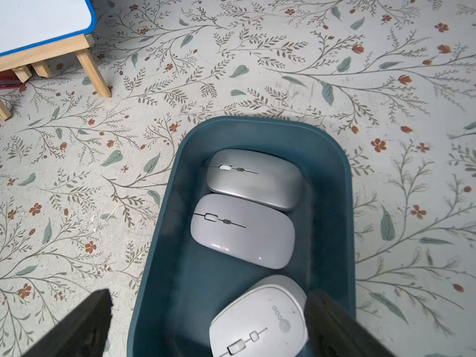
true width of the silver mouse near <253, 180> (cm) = 5
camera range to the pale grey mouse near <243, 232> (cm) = 23
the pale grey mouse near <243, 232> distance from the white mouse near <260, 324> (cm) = 8
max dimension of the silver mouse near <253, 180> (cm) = 11
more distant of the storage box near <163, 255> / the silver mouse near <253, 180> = silver mouse
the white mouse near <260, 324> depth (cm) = 19
